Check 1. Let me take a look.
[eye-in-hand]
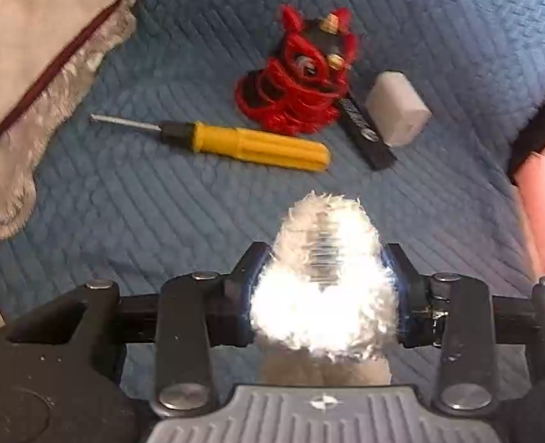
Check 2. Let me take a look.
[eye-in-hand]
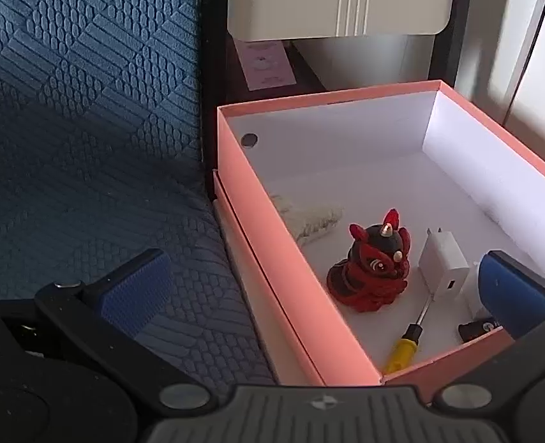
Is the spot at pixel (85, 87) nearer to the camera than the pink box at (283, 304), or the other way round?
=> the pink box at (283, 304)
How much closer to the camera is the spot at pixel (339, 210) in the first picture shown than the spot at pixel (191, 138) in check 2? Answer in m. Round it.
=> 0.40 m
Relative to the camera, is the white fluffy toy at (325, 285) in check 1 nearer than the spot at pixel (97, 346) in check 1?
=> no
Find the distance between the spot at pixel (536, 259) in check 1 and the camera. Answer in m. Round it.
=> 0.36 m
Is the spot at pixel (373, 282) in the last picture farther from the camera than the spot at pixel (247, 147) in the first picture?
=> yes
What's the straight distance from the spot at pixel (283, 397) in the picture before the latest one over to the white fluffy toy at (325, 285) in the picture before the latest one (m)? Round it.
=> 0.05 m
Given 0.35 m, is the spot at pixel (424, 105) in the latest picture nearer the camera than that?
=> no
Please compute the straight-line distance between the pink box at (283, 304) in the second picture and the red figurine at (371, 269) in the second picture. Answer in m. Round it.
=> 0.08 m
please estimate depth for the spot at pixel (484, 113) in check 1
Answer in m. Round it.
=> 0.38 m
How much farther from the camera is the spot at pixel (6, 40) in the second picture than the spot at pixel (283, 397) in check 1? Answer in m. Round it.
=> 0.35 m
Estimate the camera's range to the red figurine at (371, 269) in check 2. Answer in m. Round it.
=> 0.42 m
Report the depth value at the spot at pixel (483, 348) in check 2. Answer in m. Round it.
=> 0.30 m
